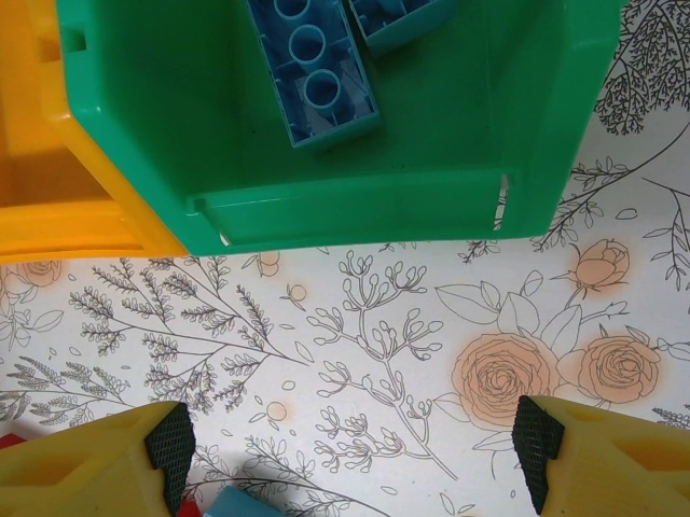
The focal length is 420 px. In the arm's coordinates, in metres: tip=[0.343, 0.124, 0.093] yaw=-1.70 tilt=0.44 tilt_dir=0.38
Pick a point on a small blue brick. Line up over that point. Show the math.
Small blue brick: at (233, 501)
Going straight down, the gripper lands at: (394, 333)
Gap right in the picture: about -0.070 m
Gap up in the picture: about -0.076 m
Picture right, in the arm's axes = (cos(yaw), sin(yaw)) = (cos(-1.70), sin(-1.70)) = (-0.129, -0.992)
Picture up, in the arm's axes = (-sin(yaw), cos(yaw)) = (0.992, -0.129)
Move = gap right * picture right + gap up * picture up = -0.070 * (-0.129, -0.992) + (-0.076) * (0.992, -0.129) = (-0.066, 0.079) m
Target = tip + move = (0.343, 0.124) + (-0.066, 0.079) = (0.277, 0.203) m
Distance to move = sqrt((-0.066)^2 + 0.079^2) = 0.103 m
Lined up already (within 0.02 m)? 0.103 >= 0.02, so no
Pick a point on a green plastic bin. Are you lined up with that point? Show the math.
Green plastic bin: at (487, 99)
Going straight down, the gripper lands at: (394, 333)
Gap right in the picture: about 0.036 m
Gap up in the picture: about 0.089 m
Picture right, in the arm's axes = (cos(yaw), sin(yaw)) = (cos(-1.70), sin(-1.70)) = (-0.129, -0.992)
Picture up, in the arm's axes = (-sin(yaw), cos(yaw)) = (0.992, -0.129)
Move = gap right * picture right + gap up * picture up = 0.036 * (-0.129, -0.992) + 0.089 * (0.992, -0.129) = (0.084, -0.047) m
Target = tip + move = (0.343, 0.124) + (0.084, -0.047) = (0.427, 0.077) m
Distance to move = sqrt(0.084^2 + (-0.047)^2) = 0.096 m
Lined up (within 0.02 m)? 0.096 >= 0.02, so no
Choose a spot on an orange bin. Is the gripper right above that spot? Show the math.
Orange bin: at (68, 205)
Going straight down, the gripper lands at: (394, 333)
Gap right in the picture: about -0.109 m
Gap up in the picture: about 0.052 m
Picture right, in the arm's axes = (cos(yaw), sin(yaw)) = (cos(-1.70), sin(-1.70)) = (-0.129, -0.992)
Picture up, in the arm's axes = (-sin(yaw), cos(yaw)) = (0.992, -0.129)
Move = gap right * picture right + gap up * picture up = -0.109 * (-0.129, -0.992) + 0.052 * (0.992, -0.129) = (0.066, 0.101) m
Target = tip + move = (0.343, 0.124) + (0.066, 0.101) = (0.409, 0.225) m
Distance to move = sqrt(0.066^2 + 0.101^2) = 0.121 m
Lined up (within 0.02 m)? 0.121 >= 0.02, so no
